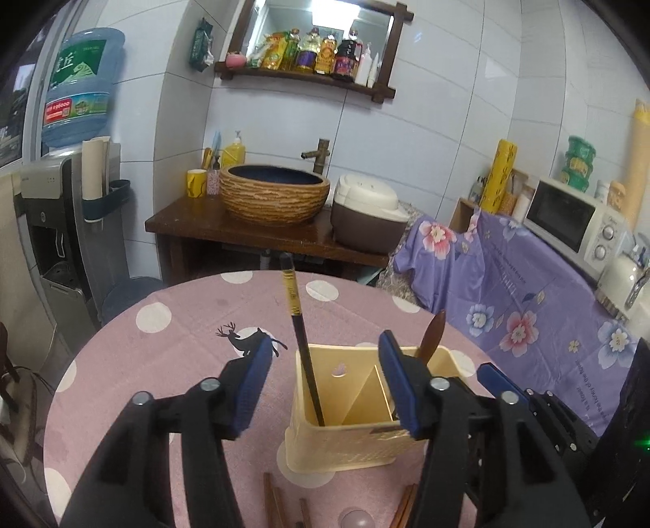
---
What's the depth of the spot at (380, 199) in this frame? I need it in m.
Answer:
0.64
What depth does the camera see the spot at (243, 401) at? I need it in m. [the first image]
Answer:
0.08
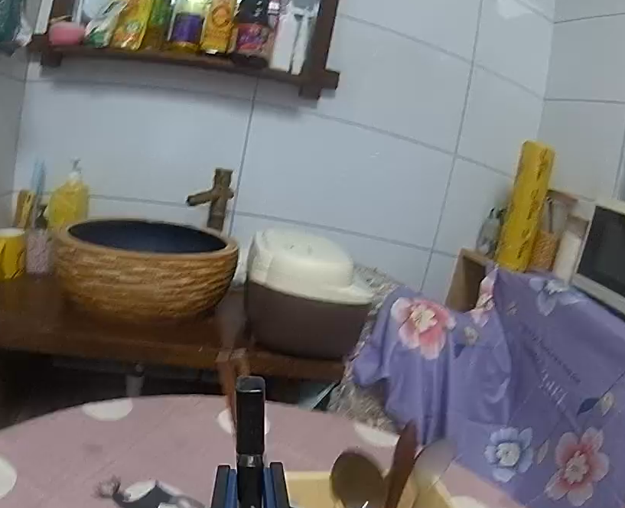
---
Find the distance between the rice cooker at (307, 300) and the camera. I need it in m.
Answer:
0.78
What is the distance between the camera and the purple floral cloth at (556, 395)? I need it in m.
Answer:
0.89
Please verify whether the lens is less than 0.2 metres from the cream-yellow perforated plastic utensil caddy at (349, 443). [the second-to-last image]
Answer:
Yes.
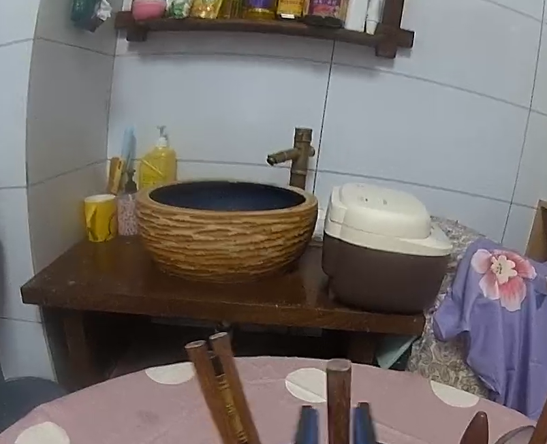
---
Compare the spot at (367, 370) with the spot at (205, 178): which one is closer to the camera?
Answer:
spot at (367, 370)
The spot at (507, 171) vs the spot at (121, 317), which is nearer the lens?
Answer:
spot at (121, 317)
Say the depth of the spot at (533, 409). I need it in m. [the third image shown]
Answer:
0.61
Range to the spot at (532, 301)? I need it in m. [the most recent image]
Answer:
0.66
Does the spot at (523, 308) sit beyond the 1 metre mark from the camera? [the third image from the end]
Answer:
No.
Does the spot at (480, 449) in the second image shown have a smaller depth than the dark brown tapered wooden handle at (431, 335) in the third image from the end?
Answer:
No.
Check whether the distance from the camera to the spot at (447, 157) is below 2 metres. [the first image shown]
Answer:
Yes.
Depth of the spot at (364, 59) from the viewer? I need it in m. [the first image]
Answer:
0.71
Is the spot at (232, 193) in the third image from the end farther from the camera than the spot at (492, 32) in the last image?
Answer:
No.
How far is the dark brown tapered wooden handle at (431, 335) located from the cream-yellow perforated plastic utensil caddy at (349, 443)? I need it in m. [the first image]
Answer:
0.11
